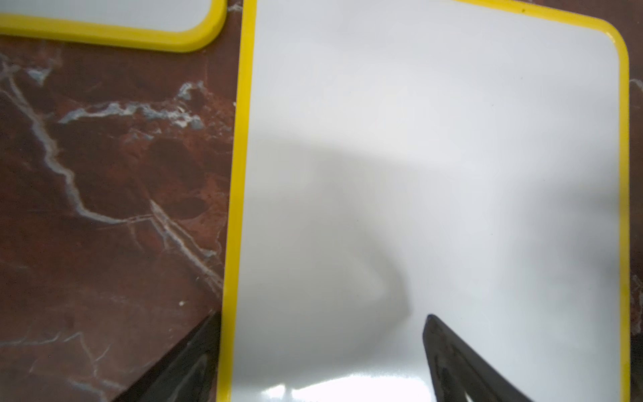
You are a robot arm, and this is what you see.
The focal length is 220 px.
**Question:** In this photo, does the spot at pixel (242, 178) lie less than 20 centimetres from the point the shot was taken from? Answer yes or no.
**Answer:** Yes.

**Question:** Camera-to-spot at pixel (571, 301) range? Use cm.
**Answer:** 11.8

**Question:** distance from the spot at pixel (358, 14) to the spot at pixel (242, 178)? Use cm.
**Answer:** 9.3

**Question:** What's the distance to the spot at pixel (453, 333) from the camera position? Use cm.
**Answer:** 8.1

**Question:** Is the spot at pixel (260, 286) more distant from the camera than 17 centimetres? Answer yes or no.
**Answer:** No.

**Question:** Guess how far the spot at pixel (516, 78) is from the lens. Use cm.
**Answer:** 11.9

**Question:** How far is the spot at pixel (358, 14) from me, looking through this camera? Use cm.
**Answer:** 11.0

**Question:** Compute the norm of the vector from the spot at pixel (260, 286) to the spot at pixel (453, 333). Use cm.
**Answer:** 7.7

